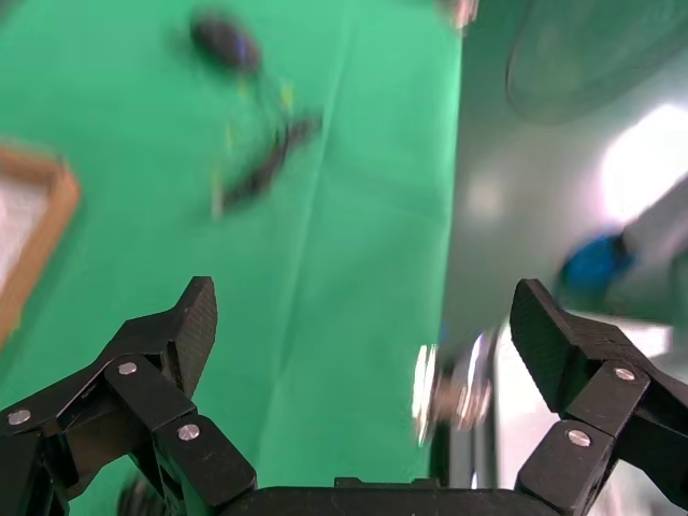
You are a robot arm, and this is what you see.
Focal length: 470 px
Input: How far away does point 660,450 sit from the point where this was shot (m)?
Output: About 0.098 metres.
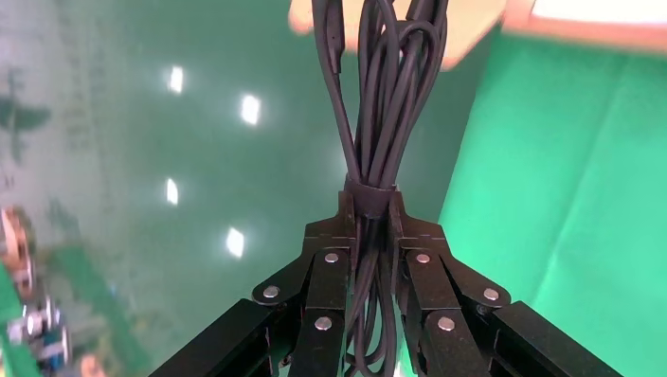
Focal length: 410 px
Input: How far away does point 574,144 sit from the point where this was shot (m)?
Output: About 0.333 metres.
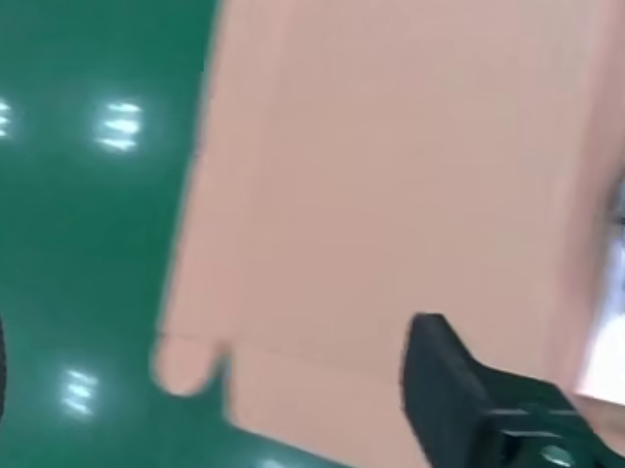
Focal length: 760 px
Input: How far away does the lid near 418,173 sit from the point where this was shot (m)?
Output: About 0.411 metres.
